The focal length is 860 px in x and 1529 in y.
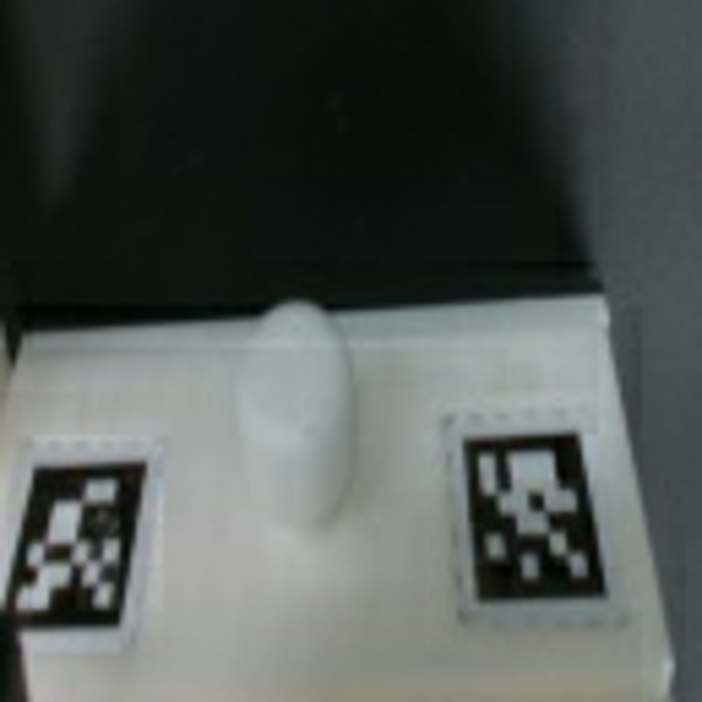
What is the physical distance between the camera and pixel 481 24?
0.14 meters

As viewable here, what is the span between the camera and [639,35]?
0.14 m

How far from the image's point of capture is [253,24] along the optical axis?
0.461 ft

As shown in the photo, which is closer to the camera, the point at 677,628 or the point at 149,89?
the point at 149,89

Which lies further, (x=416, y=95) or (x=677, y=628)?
(x=677, y=628)

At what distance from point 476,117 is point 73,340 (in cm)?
7.9

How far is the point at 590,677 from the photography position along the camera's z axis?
0.422ft

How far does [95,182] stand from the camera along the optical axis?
152 millimetres

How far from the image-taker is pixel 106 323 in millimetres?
165

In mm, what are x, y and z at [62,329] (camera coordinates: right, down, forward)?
(-55, -2, 164)

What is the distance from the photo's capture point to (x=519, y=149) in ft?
0.49

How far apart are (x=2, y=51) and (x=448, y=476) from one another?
0.277 ft

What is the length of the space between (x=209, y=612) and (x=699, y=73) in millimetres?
96

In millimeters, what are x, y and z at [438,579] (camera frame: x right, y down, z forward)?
(14, 20, 137)

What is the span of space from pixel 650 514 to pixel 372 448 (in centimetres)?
7.5

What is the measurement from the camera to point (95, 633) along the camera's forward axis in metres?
0.14

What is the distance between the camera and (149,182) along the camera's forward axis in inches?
6.00

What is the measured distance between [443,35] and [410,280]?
0.098 feet

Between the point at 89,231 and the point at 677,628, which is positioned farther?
the point at 677,628

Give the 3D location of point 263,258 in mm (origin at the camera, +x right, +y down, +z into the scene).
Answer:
(-16, -10, 159)

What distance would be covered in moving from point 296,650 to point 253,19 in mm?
57
